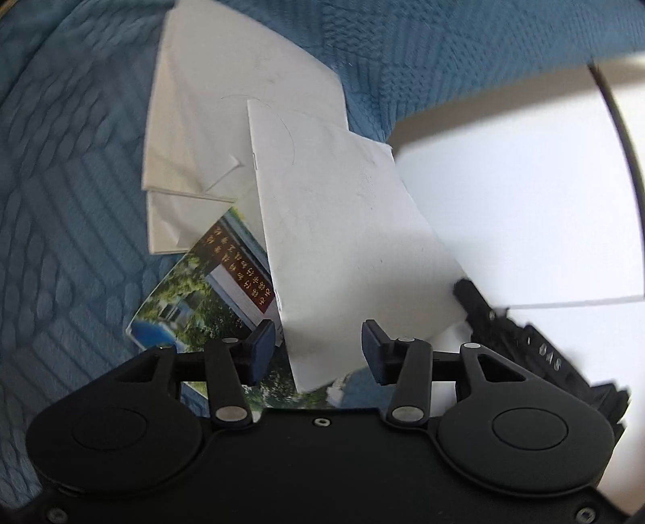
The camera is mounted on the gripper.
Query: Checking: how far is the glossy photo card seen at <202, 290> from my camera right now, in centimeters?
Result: 14.5 centimeters.
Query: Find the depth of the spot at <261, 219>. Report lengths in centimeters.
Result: 17.9 centimeters.
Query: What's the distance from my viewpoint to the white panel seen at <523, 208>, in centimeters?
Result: 32.9 centimeters.
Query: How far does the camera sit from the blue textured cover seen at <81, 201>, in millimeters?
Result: 101 millimeters.
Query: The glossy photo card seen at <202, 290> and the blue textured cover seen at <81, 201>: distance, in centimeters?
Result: 7.6 centimeters.
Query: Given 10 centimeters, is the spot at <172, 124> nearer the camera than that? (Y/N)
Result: N.
